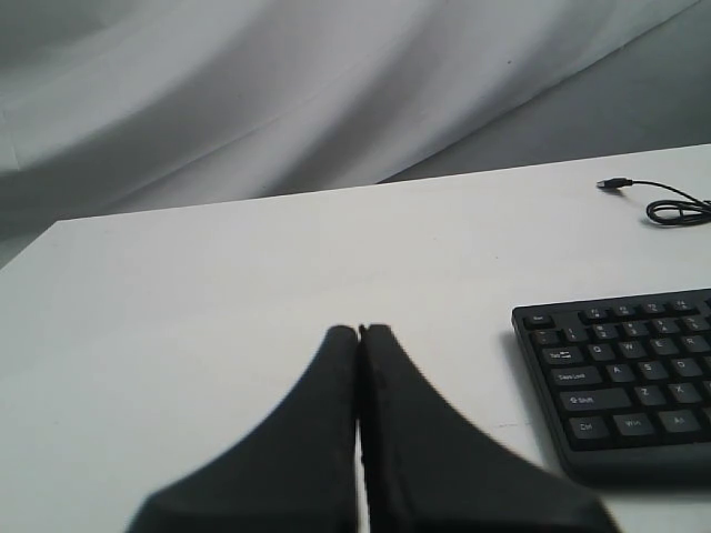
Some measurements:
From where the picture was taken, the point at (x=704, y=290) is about 37.3 centimeters away.
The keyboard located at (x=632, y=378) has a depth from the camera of 31.7 centimeters.
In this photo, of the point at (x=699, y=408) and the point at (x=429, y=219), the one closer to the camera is the point at (x=699, y=408).
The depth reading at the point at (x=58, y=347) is 47.7 centimeters.
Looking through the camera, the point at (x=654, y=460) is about 28.0 centimeters away.
